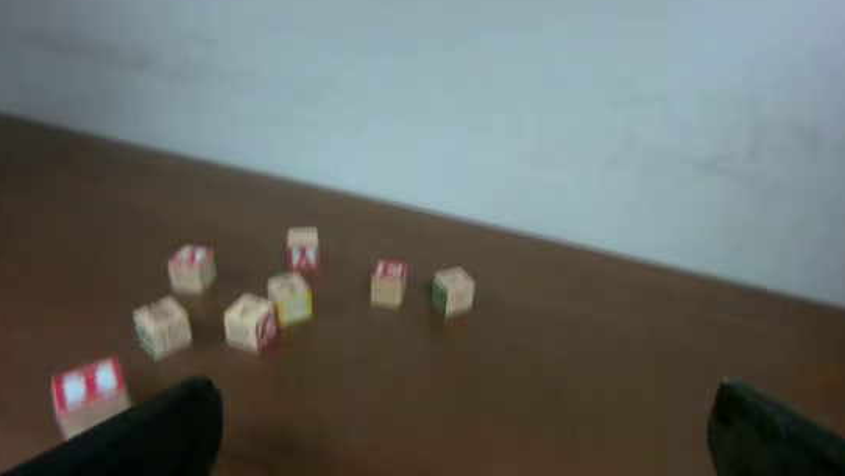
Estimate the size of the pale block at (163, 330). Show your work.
Real span ≈ 4.2 cm
Edges: (153, 304), (172, 352)
Span in pixels = sqrt((172 - 153)^2 + (352 - 304)^2) = 52 px
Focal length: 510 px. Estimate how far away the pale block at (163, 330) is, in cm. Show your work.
Depth = focal length * real span / span in pixels = 510 * 4.2 / 52 = 41.2 cm
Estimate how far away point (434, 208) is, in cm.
68.6
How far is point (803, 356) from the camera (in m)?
0.501
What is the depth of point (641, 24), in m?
0.521
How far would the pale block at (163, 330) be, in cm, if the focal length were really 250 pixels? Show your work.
Depth = focal length * real span / span in pixels = 250 * 4.2 / 52 = 20.2 cm
